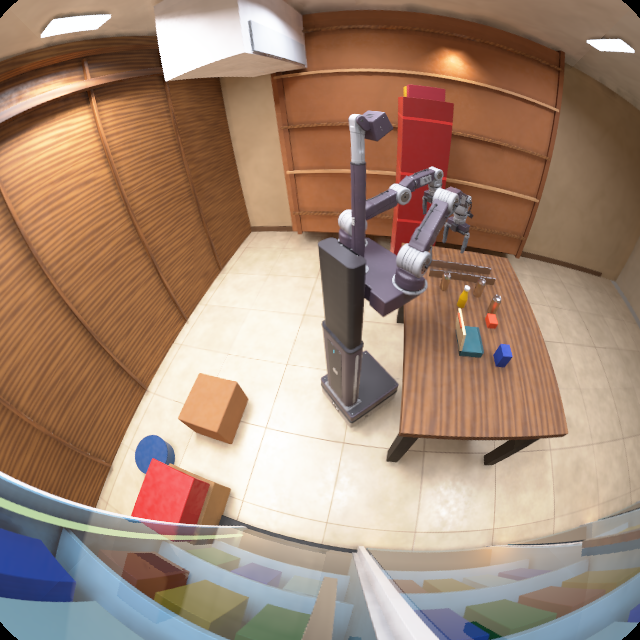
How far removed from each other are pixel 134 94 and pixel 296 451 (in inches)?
128.49

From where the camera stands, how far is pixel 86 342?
1470 mm

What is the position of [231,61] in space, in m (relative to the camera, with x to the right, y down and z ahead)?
(-0.559, -1.632, 1.036)

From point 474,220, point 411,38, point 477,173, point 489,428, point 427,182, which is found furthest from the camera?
point 474,220

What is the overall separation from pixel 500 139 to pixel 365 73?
1.53 meters

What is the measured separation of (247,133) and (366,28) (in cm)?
203.3

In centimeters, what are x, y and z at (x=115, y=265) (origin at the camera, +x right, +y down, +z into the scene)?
(-167.4, -44.6, 169.0)

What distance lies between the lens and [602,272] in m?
2.72

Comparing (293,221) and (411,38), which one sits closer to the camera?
(411,38)

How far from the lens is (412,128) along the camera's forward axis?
140.7 centimetres

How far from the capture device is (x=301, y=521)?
1.41m

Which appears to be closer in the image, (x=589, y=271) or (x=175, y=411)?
(x=175, y=411)

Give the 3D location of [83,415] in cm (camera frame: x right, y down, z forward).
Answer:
(-186.1, 75.1, 140.1)

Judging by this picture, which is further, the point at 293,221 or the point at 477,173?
the point at 293,221

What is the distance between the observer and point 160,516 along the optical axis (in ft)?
3.28

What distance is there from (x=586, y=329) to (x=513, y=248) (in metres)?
1.48

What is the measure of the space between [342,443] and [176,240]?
2.47m

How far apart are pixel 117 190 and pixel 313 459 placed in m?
2.60

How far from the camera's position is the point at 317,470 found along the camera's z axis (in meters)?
1.65

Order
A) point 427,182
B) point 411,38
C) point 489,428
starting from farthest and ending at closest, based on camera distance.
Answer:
point 411,38 > point 427,182 > point 489,428

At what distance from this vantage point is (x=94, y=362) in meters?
1.55

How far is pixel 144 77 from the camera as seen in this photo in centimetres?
123.5

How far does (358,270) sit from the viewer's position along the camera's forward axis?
35.96 inches
